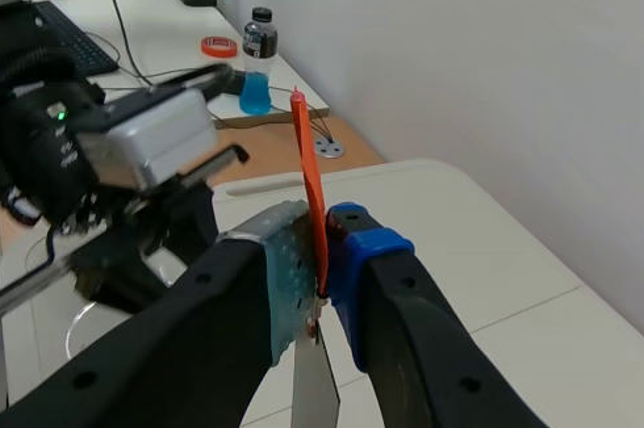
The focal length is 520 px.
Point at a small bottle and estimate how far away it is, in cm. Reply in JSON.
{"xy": [259, 36], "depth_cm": 100.9}
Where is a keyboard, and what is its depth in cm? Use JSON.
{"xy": [92, 62], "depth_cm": 112.5}
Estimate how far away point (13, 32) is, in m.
0.262
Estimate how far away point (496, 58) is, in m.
0.786
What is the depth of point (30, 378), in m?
0.373
